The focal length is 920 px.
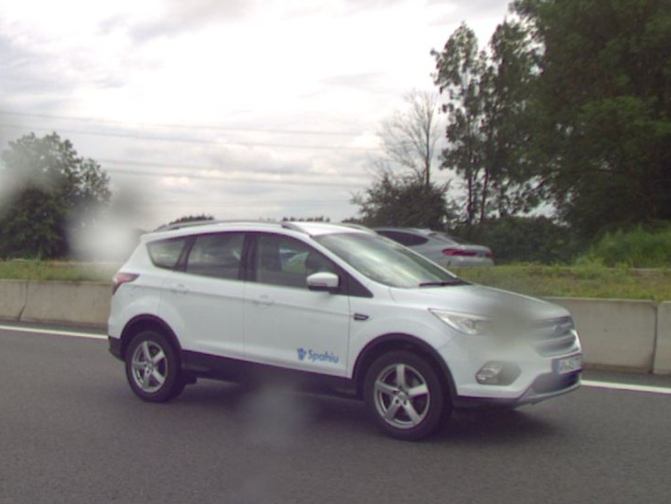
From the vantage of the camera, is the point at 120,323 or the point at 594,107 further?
the point at 594,107

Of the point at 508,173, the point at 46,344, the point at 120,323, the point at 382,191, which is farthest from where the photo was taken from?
the point at 382,191

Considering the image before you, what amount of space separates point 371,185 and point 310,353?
209 feet

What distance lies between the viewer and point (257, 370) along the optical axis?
819 cm

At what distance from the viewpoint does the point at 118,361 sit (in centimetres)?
882

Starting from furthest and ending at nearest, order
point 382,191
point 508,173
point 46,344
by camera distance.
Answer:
point 382,191
point 508,173
point 46,344

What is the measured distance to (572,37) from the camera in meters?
68.1

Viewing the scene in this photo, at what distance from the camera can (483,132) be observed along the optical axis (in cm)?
6800

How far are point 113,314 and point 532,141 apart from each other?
58818 mm

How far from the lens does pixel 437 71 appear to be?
65.1m

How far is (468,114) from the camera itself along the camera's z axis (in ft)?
210

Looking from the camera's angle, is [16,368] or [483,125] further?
[483,125]

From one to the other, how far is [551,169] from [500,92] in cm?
1054

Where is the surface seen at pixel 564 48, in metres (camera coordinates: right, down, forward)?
(17.15, -15.26, 74.55)

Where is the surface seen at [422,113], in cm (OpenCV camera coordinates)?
(605, -977, 6876)

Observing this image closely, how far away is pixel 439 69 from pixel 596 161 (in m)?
15.3

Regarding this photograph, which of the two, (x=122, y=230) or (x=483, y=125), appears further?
(x=483, y=125)

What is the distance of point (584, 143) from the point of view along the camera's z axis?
73.6 meters

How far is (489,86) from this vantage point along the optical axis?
6648 centimetres

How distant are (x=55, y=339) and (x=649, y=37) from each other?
214ft

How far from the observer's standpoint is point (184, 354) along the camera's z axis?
8.31 meters

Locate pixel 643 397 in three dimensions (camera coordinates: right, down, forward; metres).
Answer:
(2.88, 1.35, 9.43)

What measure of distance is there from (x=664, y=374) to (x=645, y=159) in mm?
65884
